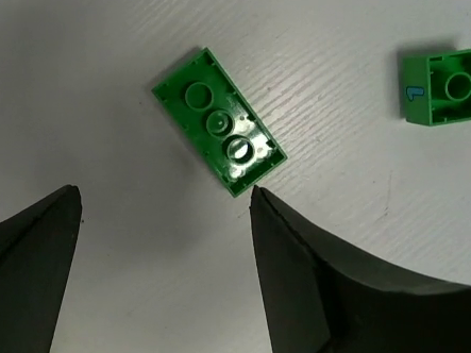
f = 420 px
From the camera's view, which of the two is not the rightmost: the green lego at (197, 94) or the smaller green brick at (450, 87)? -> the green lego
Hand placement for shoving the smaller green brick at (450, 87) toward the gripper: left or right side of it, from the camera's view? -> right
